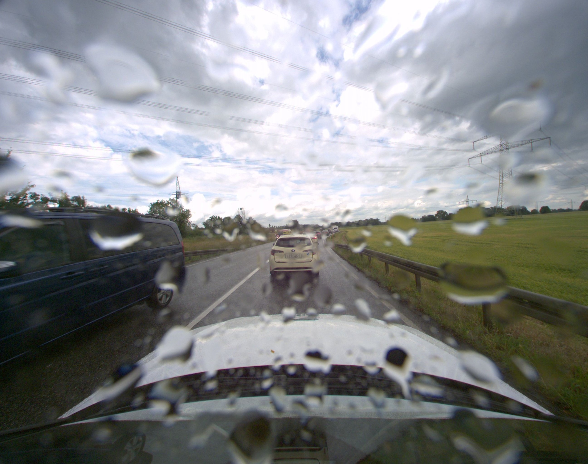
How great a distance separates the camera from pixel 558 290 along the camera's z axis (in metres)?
7.17

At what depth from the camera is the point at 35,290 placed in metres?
2.42

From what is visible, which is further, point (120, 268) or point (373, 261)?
point (373, 261)

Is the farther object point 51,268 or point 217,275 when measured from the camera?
point 217,275

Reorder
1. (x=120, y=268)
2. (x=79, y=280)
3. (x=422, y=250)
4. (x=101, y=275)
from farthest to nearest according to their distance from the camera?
(x=422, y=250)
(x=120, y=268)
(x=101, y=275)
(x=79, y=280)

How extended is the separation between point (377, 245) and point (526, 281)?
1800 cm

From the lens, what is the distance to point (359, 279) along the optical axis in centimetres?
689

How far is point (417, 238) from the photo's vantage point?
3533 centimetres

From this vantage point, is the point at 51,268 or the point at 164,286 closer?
the point at 51,268

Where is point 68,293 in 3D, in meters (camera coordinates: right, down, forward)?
(-2.83, 0.77, 2.72)

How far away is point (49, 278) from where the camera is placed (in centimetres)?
257

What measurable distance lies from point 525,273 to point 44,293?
49.6ft

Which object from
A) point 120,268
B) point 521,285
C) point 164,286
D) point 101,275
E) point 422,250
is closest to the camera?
point 101,275

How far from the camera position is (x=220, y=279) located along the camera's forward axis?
7.29 metres

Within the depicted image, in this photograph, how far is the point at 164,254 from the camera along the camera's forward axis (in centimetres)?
466

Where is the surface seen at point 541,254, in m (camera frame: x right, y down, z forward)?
(15.61, 1.54, 14.13)

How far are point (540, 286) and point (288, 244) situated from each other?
8.86 meters

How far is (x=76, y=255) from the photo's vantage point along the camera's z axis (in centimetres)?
295

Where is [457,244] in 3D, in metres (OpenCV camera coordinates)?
(16.78, 1.47, 23.14)

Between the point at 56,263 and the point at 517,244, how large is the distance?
28777 millimetres

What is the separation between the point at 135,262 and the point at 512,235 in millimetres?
41365

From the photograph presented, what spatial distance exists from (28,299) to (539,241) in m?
32.0

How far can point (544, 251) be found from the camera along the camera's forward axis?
51.2 feet
